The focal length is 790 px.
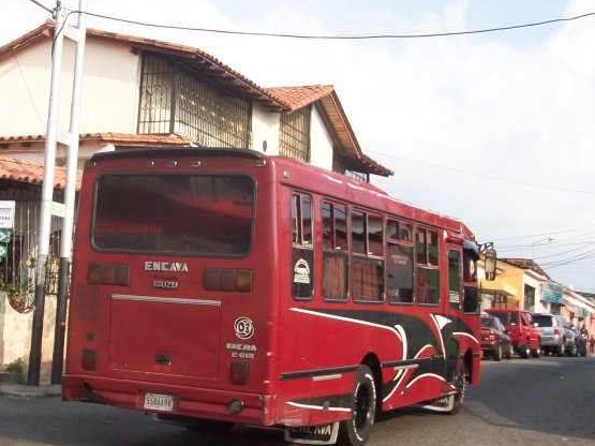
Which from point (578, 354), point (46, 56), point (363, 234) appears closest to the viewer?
point (363, 234)

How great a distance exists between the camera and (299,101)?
25.0 m

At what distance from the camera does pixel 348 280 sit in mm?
8503

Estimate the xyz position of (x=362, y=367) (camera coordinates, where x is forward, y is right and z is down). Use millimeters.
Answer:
(8708, 719, 1586)

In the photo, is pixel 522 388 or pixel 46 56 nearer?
pixel 522 388

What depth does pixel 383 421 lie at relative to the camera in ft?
36.0

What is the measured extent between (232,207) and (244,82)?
14030 millimetres

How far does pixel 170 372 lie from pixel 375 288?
2.76m

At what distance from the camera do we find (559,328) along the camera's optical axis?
1436 inches

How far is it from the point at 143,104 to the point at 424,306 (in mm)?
11799

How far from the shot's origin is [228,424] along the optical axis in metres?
9.58

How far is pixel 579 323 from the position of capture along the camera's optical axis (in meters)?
73.1

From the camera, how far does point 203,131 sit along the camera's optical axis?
20945mm

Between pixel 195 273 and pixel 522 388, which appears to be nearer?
pixel 195 273

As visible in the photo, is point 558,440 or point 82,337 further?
point 558,440

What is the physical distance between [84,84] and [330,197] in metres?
14.4

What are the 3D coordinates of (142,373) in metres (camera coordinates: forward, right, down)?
(7.59, -1.49, 1.45)

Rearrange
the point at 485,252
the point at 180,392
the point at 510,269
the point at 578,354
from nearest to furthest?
the point at 180,392 < the point at 485,252 < the point at 578,354 < the point at 510,269

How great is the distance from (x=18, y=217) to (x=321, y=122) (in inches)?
546

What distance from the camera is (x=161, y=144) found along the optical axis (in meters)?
18.3

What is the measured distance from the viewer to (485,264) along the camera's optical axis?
1398cm

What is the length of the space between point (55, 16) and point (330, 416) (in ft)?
29.1

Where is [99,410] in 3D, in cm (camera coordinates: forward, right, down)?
(1090, -274, 258)
